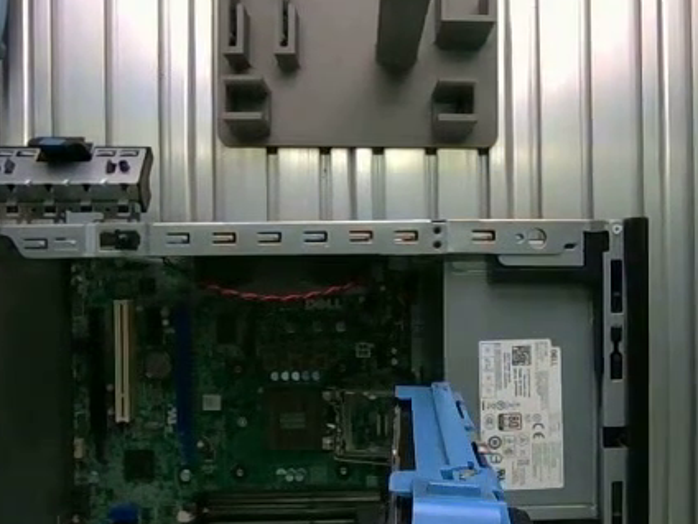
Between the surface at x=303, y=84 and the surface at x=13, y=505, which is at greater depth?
the surface at x=303, y=84

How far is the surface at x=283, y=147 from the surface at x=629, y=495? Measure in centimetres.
32.8 cm

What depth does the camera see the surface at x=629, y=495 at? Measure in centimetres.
31.1 cm

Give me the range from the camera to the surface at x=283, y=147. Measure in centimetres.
48.9 cm

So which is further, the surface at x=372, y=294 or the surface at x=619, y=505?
the surface at x=372, y=294

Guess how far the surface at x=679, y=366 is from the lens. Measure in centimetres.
47.7 cm

